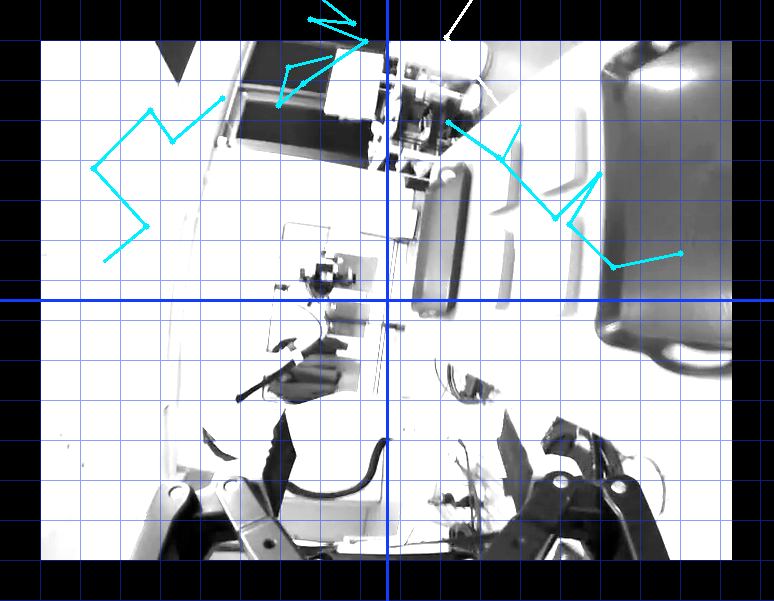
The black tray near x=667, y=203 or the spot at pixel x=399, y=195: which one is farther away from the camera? spot at pixel x=399, y=195
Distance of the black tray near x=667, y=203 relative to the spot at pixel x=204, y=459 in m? 4.67
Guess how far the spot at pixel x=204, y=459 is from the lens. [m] 3.91
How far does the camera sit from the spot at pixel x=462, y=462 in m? 0.95
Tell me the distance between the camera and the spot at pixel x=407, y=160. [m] 3.52
